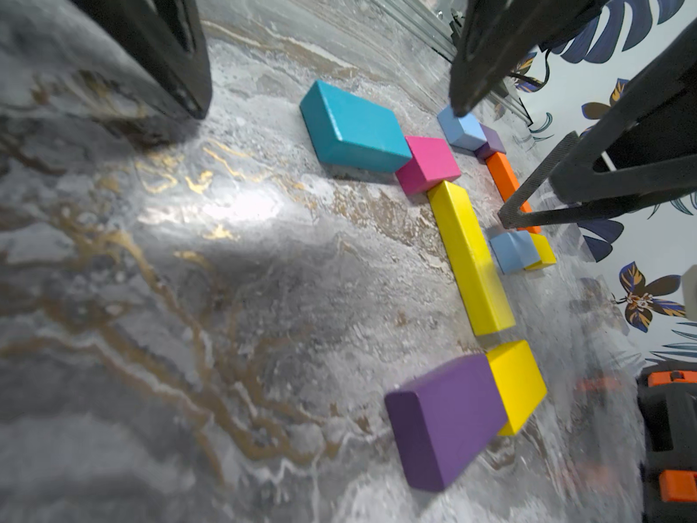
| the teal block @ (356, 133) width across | 37 mm |
